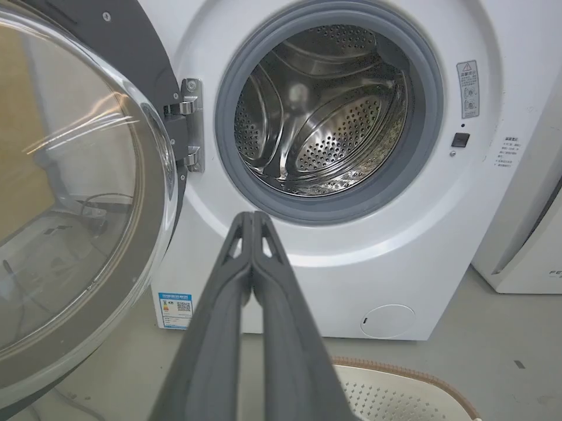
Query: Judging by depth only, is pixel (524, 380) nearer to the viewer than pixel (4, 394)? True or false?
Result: false
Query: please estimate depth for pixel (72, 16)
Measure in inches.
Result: about 8.4 inches
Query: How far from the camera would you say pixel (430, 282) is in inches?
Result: about 22.5 inches
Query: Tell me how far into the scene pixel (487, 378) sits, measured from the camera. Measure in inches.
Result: about 24.9 inches
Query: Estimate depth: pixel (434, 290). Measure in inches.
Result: about 23.0 inches
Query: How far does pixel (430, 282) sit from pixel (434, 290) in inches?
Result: about 1.0 inches
